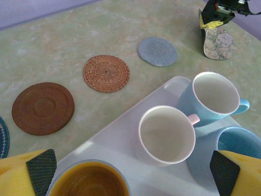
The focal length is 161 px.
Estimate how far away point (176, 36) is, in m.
0.484
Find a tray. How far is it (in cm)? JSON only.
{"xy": [118, 139], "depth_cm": 30.4}
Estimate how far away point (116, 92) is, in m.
0.356
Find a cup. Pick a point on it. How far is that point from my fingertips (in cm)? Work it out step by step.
Where the fingertips would meet: at (132, 147), depth ≈ 9.5 cm
Cup: at (87, 182), depth ≈ 25.6 cm
Ahead = object depth − fingertip depth = 25.6 − 9.5 = 16.1 cm
Right of the fingertips ≈ -7.0 cm
Down from the fingertips ≈ 10.5 cm
Straight-line distance = √(ahead² + right² + down²) = √(16.1² + (-7.0)² + 10.5²) = 20.5 cm
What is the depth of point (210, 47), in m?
0.479
